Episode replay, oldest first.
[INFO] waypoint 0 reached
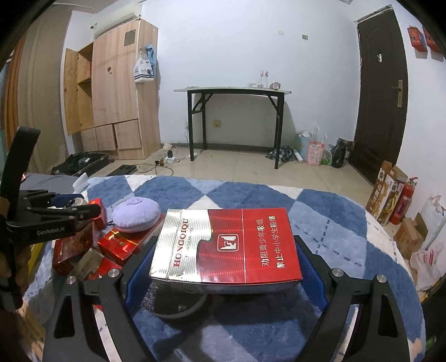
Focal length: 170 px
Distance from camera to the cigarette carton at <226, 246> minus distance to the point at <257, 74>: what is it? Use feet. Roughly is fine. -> -4
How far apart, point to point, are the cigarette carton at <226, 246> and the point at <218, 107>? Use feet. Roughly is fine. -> 6
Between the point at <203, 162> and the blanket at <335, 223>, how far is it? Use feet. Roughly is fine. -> 5
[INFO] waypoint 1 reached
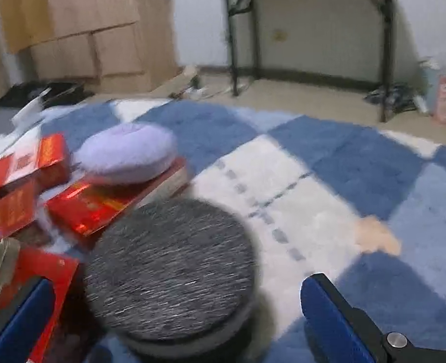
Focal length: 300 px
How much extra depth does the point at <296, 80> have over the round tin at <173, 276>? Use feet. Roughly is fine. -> 6
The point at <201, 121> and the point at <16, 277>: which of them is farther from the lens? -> point at <201, 121>
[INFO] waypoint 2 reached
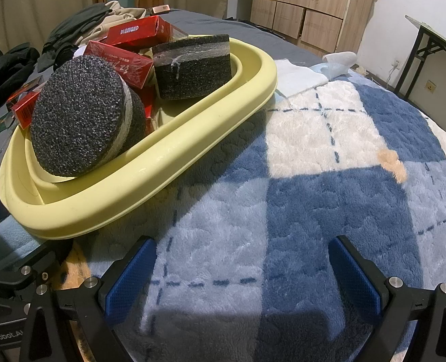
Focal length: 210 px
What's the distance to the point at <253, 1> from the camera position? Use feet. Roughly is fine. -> 5
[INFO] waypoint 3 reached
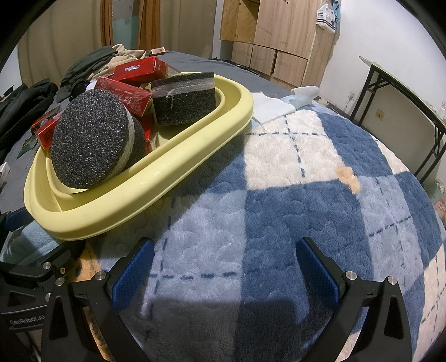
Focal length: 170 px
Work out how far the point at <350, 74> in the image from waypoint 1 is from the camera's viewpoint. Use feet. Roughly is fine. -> 5
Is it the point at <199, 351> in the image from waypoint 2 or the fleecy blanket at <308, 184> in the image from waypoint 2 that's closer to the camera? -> point at <199, 351> in the image from waypoint 2
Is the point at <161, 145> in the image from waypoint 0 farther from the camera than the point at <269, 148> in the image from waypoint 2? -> yes
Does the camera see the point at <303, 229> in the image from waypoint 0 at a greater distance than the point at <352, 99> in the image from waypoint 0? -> no
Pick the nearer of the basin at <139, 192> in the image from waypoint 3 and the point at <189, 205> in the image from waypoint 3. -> basin at <139, 192> in the image from waypoint 3
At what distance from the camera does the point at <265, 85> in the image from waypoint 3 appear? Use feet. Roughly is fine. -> 1
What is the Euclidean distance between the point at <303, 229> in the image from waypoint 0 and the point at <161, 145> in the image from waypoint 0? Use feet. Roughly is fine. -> 7
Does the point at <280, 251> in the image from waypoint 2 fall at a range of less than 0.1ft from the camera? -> no
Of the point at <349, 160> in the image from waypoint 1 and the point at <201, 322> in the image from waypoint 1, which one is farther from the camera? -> point at <349, 160> in the image from waypoint 1
